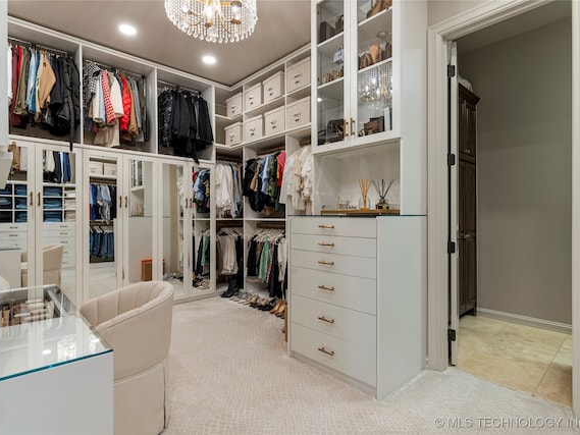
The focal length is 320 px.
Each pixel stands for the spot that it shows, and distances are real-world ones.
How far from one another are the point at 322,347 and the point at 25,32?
12.3 feet

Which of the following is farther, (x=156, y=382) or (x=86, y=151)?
(x=86, y=151)

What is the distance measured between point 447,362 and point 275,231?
2.31 meters

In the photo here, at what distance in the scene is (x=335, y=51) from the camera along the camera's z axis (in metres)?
2.44

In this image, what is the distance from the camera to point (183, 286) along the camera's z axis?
3.94 m

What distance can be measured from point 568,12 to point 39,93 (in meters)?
4.72

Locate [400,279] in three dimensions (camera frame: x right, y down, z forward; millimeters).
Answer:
(690, 389, 1974)

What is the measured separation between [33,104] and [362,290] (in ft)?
10.7

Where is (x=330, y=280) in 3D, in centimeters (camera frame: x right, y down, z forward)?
(27, 42, 209)

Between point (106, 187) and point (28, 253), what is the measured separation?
2.95 ft

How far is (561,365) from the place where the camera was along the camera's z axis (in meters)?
2.22

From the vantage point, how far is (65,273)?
3.15 m

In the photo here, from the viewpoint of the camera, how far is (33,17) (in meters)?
2.83

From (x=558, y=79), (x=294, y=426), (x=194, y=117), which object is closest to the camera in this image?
(x=294, y=426)

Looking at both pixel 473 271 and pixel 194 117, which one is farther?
pixel 194 117

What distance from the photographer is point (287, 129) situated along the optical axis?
3.47 metres

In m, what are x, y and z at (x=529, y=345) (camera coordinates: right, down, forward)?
(1.98, 1.06, 2.59)

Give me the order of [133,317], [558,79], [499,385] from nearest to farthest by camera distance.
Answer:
1. [133,317]
2. [499,385]
3. [558,79]

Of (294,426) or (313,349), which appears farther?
(313,349)

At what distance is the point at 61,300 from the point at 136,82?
319 centimetres

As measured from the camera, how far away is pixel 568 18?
2.78m

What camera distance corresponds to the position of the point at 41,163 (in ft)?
9.89

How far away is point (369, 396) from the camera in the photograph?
1.85 m
